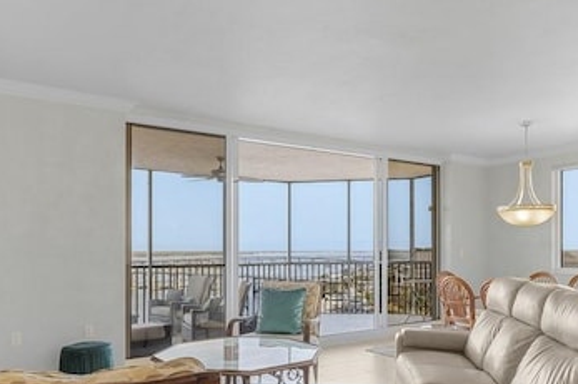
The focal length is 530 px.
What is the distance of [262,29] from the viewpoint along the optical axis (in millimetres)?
3369

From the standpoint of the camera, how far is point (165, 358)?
11.1 feet

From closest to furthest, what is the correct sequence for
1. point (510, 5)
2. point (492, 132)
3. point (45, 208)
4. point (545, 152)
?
point (510, 5) → point (45, 208) → point (492, 132) → point (545, 152)

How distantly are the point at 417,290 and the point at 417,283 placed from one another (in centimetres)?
10

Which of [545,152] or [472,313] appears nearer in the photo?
[472,313]

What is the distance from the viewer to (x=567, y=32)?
3289 millimetres

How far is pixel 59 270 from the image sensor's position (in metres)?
4.68

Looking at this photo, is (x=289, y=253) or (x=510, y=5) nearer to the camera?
(x=510, y=5)

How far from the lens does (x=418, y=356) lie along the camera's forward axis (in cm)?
369

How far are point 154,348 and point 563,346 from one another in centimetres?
405

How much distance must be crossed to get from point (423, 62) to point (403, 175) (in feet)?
13.3

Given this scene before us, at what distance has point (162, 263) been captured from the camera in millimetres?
5653

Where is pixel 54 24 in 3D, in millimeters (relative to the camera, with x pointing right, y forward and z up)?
(-1417, 3391, 1009)

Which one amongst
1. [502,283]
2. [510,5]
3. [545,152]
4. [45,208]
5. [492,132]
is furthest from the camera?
[545,152]

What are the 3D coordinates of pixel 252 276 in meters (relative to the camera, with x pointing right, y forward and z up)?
(-0.54, 7.90, -1.28)

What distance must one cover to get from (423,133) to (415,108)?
1.22 meters

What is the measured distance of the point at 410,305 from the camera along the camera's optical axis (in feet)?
25.7

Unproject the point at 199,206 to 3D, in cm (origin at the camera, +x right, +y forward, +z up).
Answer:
(-96, 581, -18)

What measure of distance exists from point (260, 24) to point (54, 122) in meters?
2.43

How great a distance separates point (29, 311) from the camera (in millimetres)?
4506

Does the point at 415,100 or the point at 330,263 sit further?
the point at 330,263

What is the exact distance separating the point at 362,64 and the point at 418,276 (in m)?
4.69

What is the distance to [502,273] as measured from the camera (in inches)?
317
